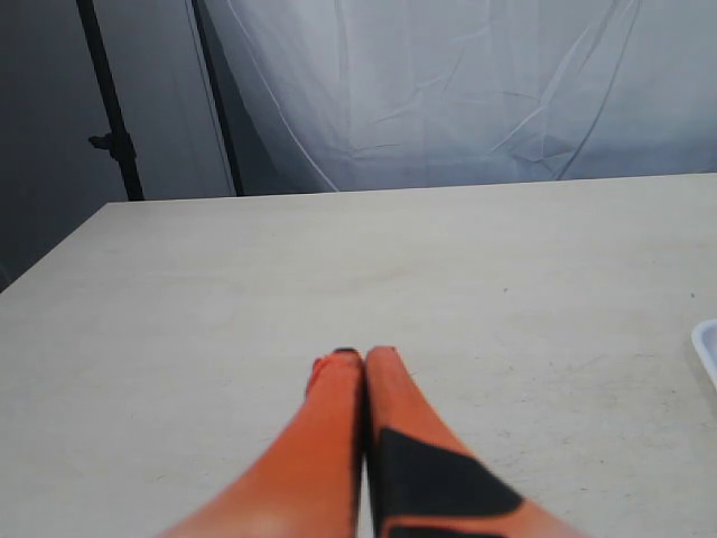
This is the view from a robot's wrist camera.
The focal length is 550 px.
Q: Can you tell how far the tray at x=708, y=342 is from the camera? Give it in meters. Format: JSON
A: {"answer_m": 0.409}
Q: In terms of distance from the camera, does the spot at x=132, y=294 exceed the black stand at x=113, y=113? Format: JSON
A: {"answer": false}
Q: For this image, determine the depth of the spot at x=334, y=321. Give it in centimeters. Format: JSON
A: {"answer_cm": 48.0}
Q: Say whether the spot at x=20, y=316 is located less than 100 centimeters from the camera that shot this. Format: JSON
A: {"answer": true}
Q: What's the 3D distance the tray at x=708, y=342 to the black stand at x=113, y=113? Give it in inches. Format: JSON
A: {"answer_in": 29.6}
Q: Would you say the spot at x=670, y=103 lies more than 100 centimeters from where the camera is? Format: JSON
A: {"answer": false}
